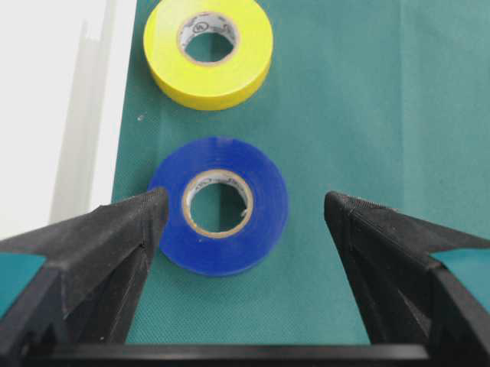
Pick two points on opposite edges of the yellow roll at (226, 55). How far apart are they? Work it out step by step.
Actual size ~ 7.1 cm
Opposite edges: (145, 55), (271, 55)
Size in pixels = 271 - 145 = 126 px
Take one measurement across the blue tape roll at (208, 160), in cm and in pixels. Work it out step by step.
Actual size ~ 7.3 cm
Opposite edges: (208, 139), (233, 273)
Size in pixels = sqrt((233 - 208)**2 + (273 - 139)**2) = 136 px
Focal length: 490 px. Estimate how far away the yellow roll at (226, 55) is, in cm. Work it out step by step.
Depth = focal length * actual size / size in pixels = 490 * 7.1 / 126 = 27.6 cm
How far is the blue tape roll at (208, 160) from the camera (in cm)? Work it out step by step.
Depth = focal length * actual size / size in pixels = 490 * 7.3 / 136 = 26.3 cm
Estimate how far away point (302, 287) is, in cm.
26.0
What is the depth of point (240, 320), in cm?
25.4
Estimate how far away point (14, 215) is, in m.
0.26
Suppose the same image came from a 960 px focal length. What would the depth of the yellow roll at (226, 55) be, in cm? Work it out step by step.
Depth = focal length * actual size / size in pixels = 960 * 7.1 / 126 = 54.1 cm
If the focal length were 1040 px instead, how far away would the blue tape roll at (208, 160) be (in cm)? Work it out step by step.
Depth = focal length * actual size / size in pixels = 1040 * 7.3 / 136 = 55.8 cm
